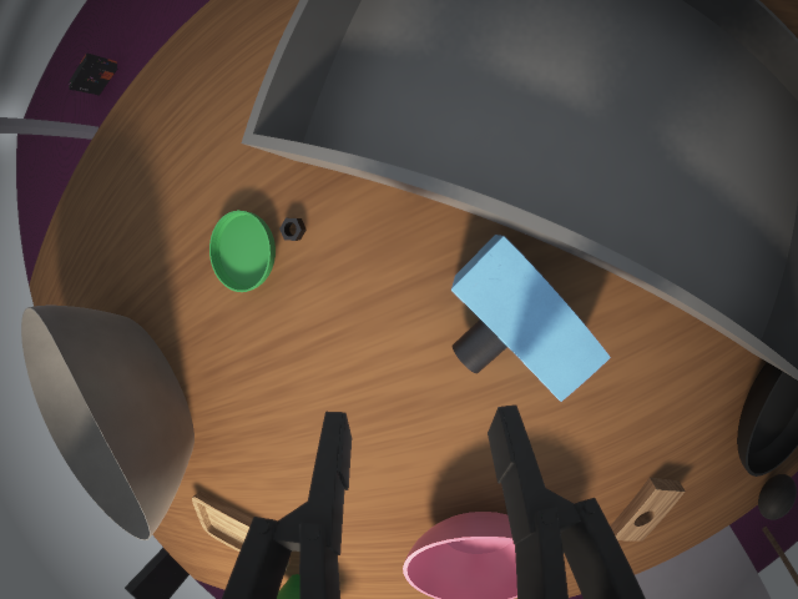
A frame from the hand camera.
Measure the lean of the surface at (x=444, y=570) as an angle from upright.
approx. 31 deg
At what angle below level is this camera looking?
approx. 73 deg
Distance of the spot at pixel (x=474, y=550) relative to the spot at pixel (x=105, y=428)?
approx. 11 inches
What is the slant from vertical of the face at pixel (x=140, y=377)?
approx. 20 deg
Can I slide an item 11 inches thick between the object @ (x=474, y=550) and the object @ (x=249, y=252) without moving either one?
nope
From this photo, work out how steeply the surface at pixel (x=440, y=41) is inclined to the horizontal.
approx. 0 deg
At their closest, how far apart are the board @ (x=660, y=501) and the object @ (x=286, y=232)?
approx. 12 inches
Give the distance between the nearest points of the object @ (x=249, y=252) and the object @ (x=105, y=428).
approx. 4 inches
